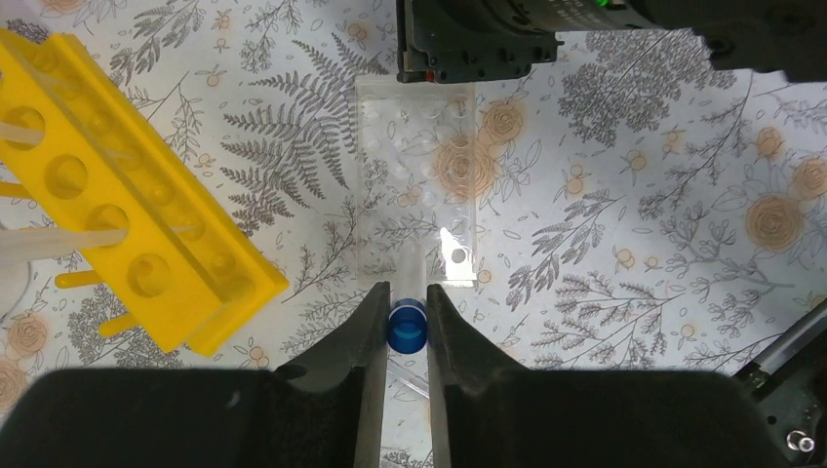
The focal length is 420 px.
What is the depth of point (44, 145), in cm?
20.4
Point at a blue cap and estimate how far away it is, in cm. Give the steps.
Position in the image: (406, 324)
Edge pixels: (407, 299), (407, 353)
Size in the image = 353 - 299 = 54 px
True size: about 1.7 cm
Distance from the camera = focal length * true size / size in the image = 420 * 1.7 / 54 = 13.2 cm
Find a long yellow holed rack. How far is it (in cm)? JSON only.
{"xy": [90, 160], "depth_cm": 20.4}
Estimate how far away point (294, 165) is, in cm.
29.5
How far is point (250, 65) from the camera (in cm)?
29.5
